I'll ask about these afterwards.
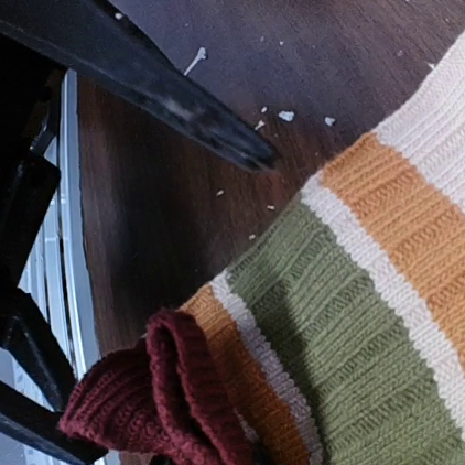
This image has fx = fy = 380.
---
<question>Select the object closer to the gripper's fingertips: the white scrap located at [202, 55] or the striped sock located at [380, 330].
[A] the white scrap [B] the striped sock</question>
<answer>[B] the striped sock</answer>
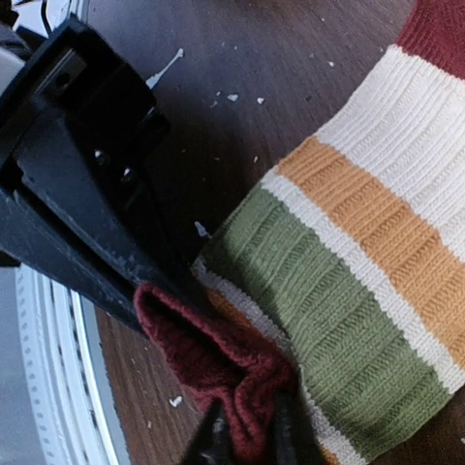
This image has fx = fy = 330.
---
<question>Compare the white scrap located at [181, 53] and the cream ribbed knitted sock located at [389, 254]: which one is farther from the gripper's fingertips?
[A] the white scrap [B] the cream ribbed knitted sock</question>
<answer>[A] the white scrap</answer>
